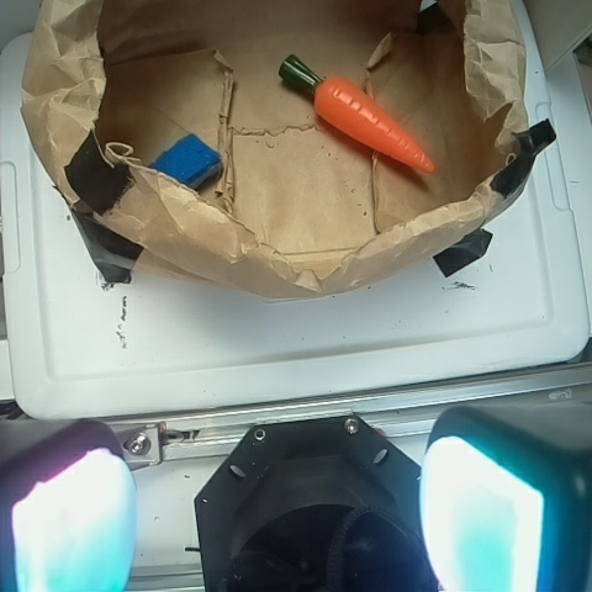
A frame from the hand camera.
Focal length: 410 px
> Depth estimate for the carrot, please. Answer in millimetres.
263 mm
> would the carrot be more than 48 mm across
no
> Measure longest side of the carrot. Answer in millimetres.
129 mm
